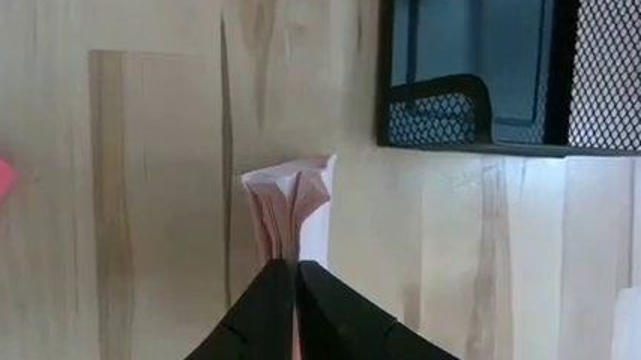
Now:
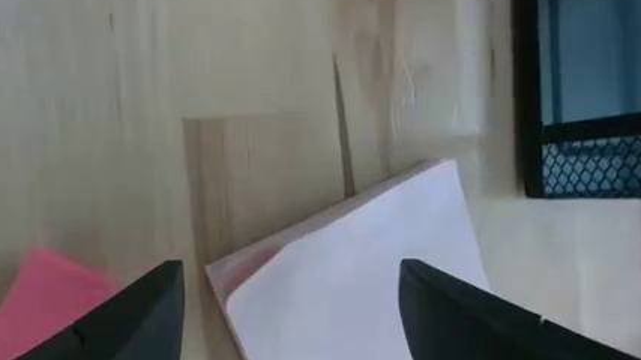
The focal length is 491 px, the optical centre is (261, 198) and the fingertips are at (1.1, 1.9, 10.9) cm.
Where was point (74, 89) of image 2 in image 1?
out of view
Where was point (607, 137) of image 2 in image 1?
[427, 96]
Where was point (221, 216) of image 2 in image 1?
[116, 134]
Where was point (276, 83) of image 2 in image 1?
[170, 29]
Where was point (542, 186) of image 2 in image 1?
[388, 136]
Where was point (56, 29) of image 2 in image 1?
out of view
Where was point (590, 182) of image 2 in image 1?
[421, 132]
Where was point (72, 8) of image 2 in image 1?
out of view
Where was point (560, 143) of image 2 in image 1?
[400, 100]
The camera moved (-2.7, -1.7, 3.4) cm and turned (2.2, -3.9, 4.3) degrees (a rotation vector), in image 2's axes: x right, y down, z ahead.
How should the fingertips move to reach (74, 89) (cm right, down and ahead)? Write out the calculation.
Same point in image 1: out of view, so can't triangulate
Estimated depth: about 11.6 cm
Right of the camera = (x - centre x) * depth / focal length = (74 - 261) * 11.6 / 491 = -4.4 cm
Down from the camera = (y - centre y) * depth / focal length = (89 - 198) * 11.6 / 491 = -2.6 cm
Offset = (right, down, depth) - fingertips = (-4.4, -2.6, 11.6) - (1.1, 1.9, 10.9) = (-5.5, -4.5, 0.7) cm
If I closed now, would that point be between the fingertips? no
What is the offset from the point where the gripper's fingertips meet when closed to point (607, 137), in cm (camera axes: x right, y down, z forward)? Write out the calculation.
Same point in image 1: (427, 96)
Lens distortion: small
With the camera's turn undone = (427, 96) rotated by (-2.2, 3.9, -4.3) degrees = (456, 100)
Parallax in x = 456 - 607 = -151 px
Pixels from centre = 456 - 261 = 195 px
Depth = (focal length * move right - pixels from centre * move ahead) / parallax = (491 * (-2.7) - 195 * 3.4) / (-151) = (-1325.7 - 663) / (-151) = -1988.7 / (-151) = 13.2 cm
Right of the camera = (x - centre x) * depth / focal length = (607 - 261) * 13.2 / 491 = 9.3 cm
Down from the camera = (y - centre y) * depth / focal length = (137 - 198) * 13.2 / 491 = -1.6 cm
Offset = (right, down, depth) - fingertips = (9.3, -1.6, 13.2) - (1.1, 1.9, 10.9) = (8.2, -3.5, 2.3) cm
If I closed now, would that point be between the fingertips? no
